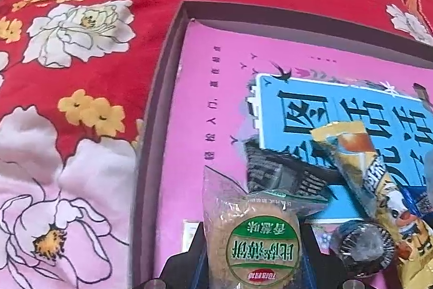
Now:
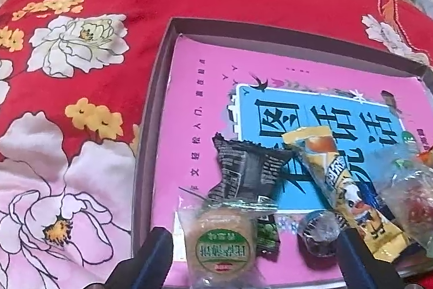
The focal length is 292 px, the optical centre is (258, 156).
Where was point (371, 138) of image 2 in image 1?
[406, 136]
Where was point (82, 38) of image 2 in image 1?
[83, 25]
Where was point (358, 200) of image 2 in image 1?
[404, 209]
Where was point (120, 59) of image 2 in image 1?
[124, 48]
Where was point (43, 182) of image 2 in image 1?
[37, 186]
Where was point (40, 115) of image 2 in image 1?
[32, 109]
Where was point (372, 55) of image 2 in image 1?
[402, 44]
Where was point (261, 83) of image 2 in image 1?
[284, 73]
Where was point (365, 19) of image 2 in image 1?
[389, 9]
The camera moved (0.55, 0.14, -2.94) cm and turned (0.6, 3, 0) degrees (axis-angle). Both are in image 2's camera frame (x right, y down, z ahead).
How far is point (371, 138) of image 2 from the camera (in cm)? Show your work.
Match in image 1: (406, 136)
Lens distortion: too large to triangulate
Depth ≈ 24.5 cm
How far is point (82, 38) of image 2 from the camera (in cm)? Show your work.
Match in image 1: (83, 25)
Lens distortion: too large to triangulate
Depth ≈ 21.3 cm
